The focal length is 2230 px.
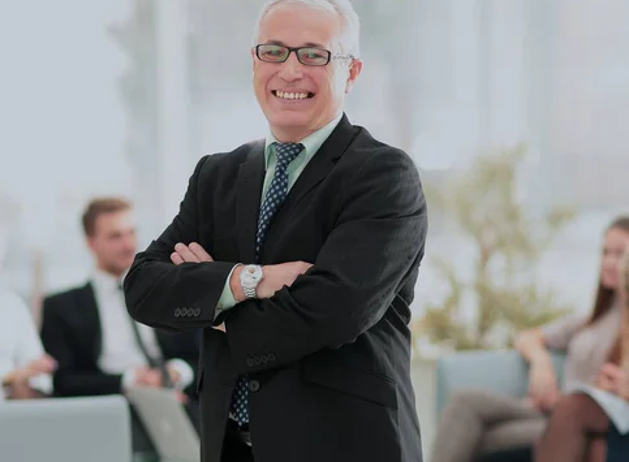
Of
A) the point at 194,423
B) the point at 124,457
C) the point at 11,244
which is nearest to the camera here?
the point at 124,457

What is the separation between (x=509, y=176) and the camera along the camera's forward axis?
12818 millimetres

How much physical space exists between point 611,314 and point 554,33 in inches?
241

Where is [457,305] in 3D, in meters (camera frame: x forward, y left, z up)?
(12.41, -0.80, -0.41)

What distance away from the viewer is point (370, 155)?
3.87 m

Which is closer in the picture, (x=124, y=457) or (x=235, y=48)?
(x=124, y=457)

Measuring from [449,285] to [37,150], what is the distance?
2.69m

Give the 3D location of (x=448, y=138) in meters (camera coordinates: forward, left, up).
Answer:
(14.83, -0.89, 0.62)

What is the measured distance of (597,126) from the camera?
48.3 feet

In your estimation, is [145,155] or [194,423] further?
[145,155]

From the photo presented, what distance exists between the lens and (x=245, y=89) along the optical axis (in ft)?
46.8

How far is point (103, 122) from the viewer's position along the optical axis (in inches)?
546

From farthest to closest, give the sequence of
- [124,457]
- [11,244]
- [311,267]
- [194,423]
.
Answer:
1. [11,244]
2. [194,423]
3. [124,457]
4. [311,267]

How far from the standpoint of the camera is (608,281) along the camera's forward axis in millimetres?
8757

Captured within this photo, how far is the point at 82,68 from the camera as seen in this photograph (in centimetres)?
1381

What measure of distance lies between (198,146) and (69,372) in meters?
4.56

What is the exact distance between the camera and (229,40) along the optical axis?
14253 millimetres

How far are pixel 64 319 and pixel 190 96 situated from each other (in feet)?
14.8

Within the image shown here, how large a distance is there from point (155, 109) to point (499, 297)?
9.51 ft

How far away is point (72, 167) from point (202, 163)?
9.61m

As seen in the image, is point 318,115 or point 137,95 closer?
point 318,115

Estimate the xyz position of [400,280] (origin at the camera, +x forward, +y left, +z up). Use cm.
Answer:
(384, -15, -9)

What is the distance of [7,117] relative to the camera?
44.5 feet
